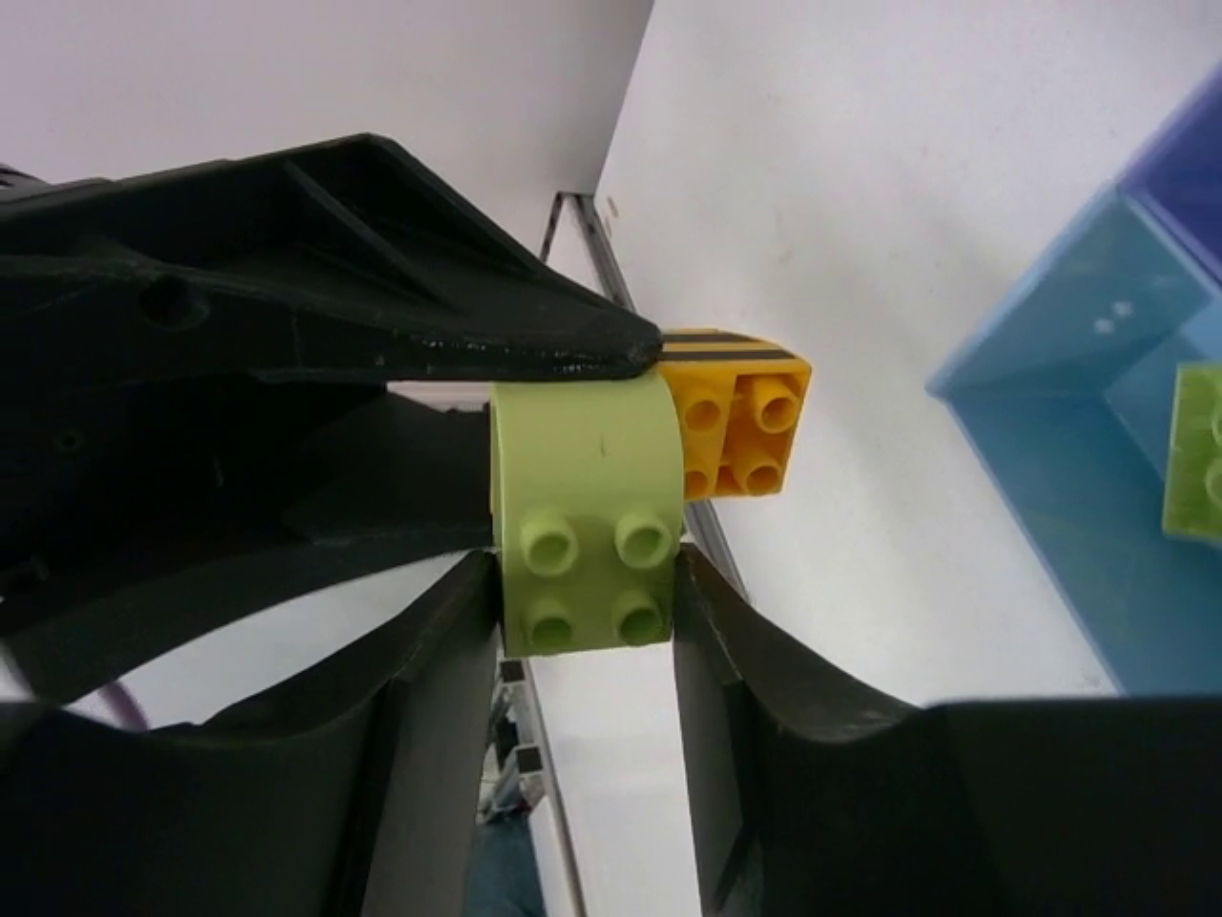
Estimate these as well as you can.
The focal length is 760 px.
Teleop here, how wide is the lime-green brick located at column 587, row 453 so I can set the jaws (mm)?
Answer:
32
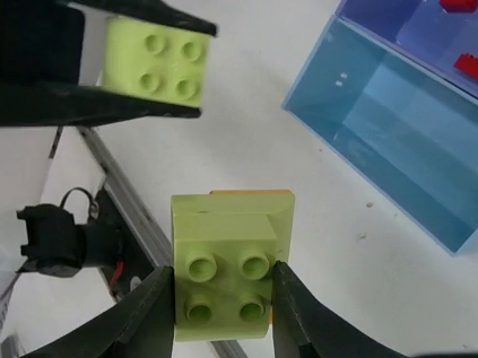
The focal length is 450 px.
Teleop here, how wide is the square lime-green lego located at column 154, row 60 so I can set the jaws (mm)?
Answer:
31
